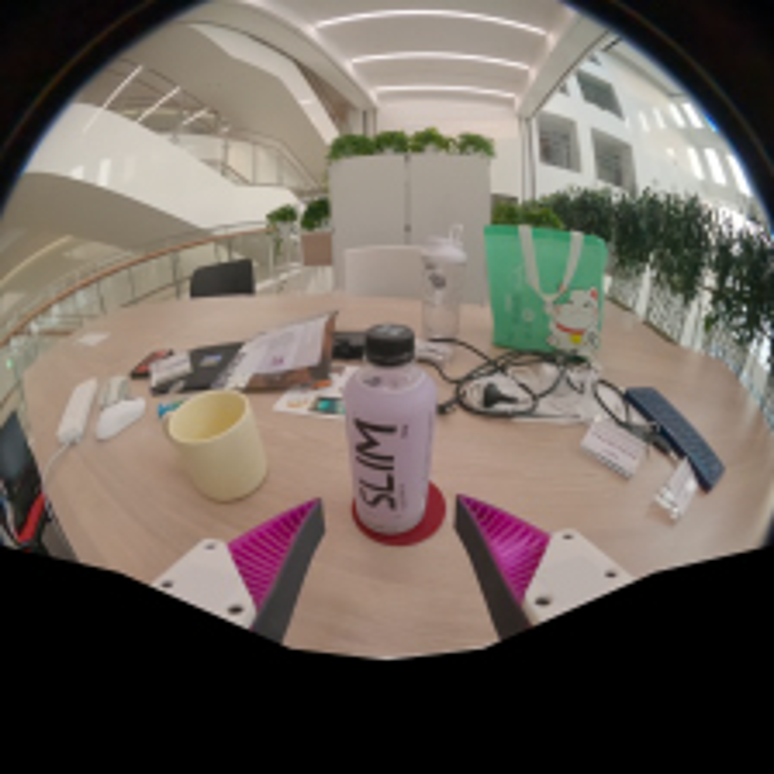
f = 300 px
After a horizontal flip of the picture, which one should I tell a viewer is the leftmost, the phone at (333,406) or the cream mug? the phone
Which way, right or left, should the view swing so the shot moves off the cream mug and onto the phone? right
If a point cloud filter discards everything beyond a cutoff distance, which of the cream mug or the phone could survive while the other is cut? the cream mug
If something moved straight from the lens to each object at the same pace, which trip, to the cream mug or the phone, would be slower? the phone
